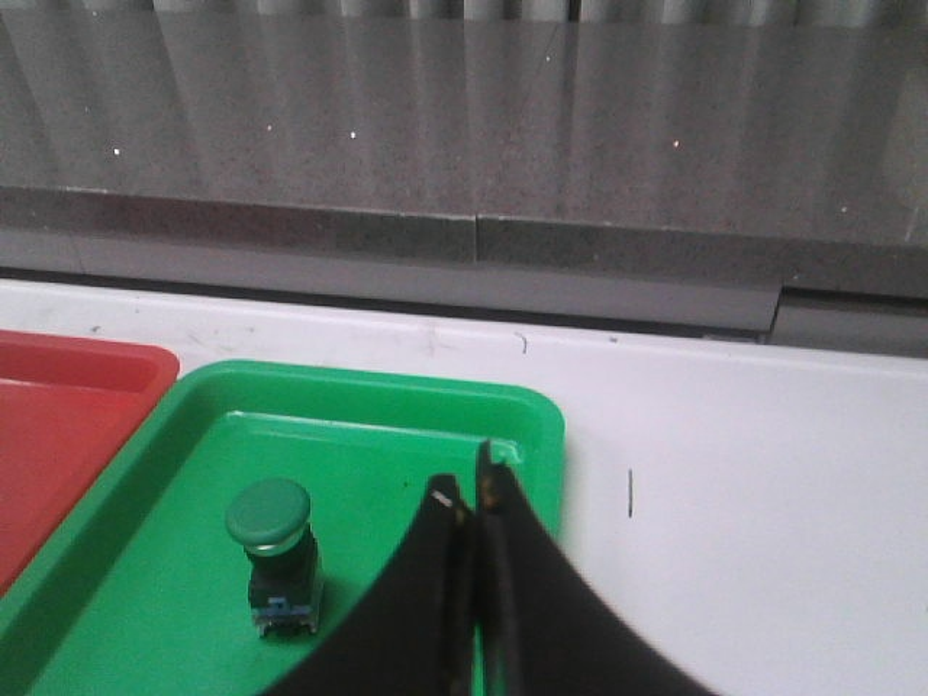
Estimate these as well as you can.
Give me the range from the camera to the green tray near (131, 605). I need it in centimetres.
roughly 36.7 centimetres

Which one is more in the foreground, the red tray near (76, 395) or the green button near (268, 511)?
the green button

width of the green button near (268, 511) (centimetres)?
roughly 3.6 centimetres

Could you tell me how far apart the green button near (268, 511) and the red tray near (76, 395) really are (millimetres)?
roughly 268 millimetres

